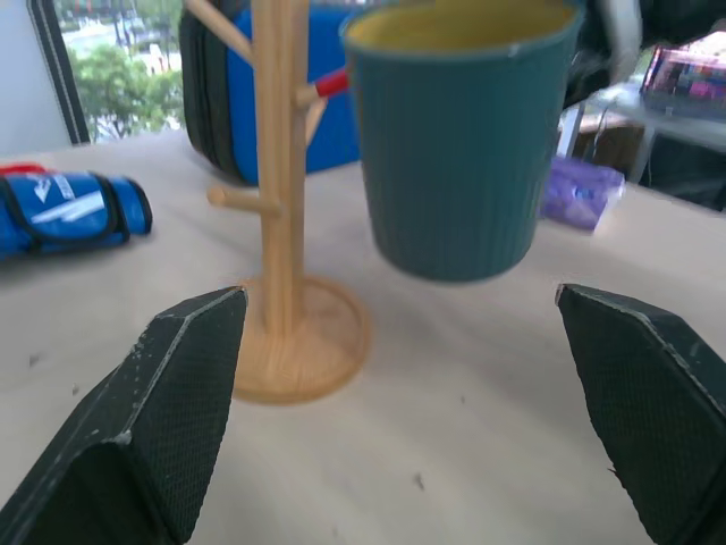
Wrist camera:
Input: From where this photo was taken, how far away is the surface at (172, 478) in centimetres? Leave out the unit.
Output: 6.4
Input: From where this photo was taken, how far away is the surface at (494, 394) in centimetres? Leave out the unit.
Output: 28.4
Input: From where this photo was taken, how far away is the surface at (687, 512) in centimetres? Leave out the unit.
Output: 6.3
Input: From where this photo was taken, how far away is the surface at (382, 444) in centimetres? Leave out the unit.
Output: 24.6
Input: From where this photo was taken, how far away is the surface at (647, 338) in centimetres? Leave out the unit.
Output: 6.8
Input: From where this photo was taken, how far away is the surface at (489, 394) in centimetres? Leave out the unit.
Output: 28.5
Input: Say the depth of the surface at (342, 400). (in centimetres) Leave out the unit.
Output: 27.0
